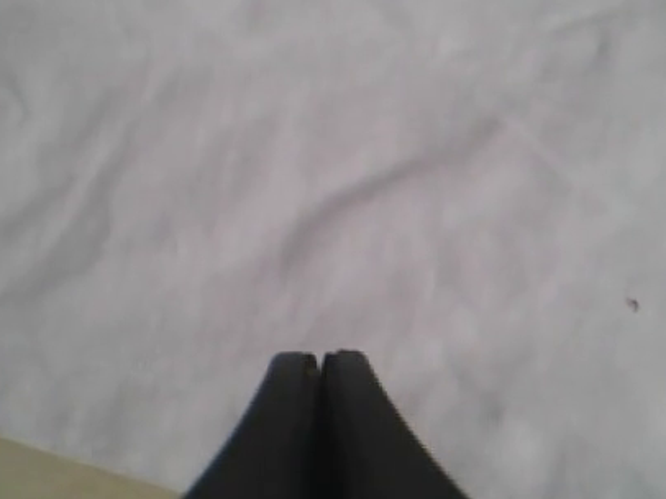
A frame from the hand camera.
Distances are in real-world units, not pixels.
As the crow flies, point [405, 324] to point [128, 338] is 2.8in.
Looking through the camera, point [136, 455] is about 8.5in away.
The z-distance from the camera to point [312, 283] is 8.1in.
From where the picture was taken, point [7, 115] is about 8.0in away.
